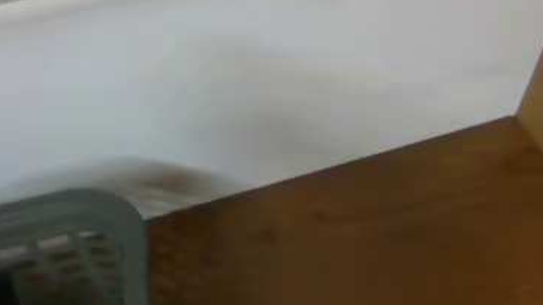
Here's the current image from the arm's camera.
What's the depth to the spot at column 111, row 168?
64.6 centimeters.
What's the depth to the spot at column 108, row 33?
50.0 centimeters.
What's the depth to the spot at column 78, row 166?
62.8 centimeters.
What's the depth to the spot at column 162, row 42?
52.5 centimeters.
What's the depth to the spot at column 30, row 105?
54.1 centimeters.
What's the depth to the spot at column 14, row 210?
43.7 centimeters.
